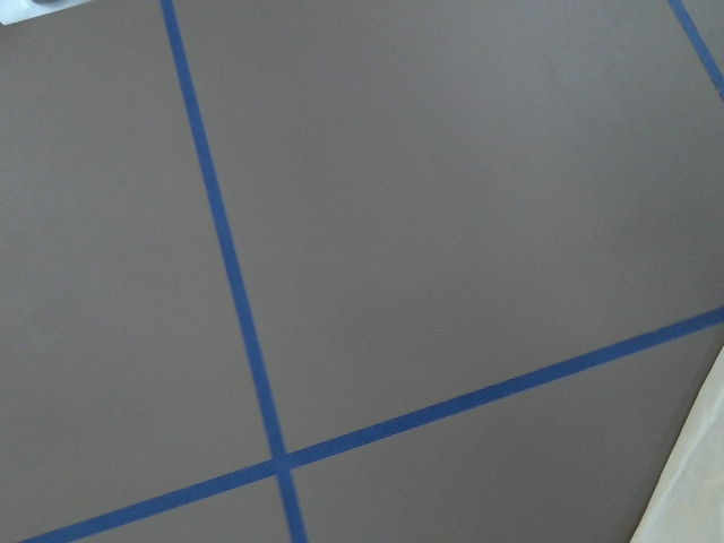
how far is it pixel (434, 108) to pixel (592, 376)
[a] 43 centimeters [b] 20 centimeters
[b]
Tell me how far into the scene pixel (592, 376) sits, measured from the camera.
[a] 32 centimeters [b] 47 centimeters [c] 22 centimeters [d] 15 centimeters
[a]
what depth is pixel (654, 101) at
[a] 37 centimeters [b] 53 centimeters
[a]
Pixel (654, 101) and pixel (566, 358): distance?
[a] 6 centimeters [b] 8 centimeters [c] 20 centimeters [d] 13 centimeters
[c]
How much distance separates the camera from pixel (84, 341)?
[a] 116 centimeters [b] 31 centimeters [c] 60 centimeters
[b]
